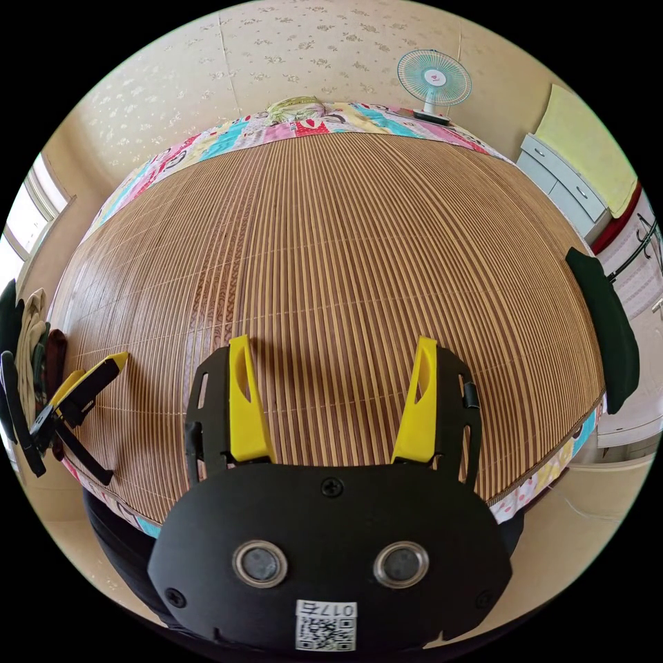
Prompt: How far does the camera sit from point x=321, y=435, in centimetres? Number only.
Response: 13.0

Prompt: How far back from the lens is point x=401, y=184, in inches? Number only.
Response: 9.3

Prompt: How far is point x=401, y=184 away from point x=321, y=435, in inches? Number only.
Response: 13.8

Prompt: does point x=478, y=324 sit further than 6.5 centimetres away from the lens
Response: Yep.

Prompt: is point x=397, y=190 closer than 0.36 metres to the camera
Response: Yep.

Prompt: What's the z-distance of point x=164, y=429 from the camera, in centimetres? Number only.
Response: 13.1

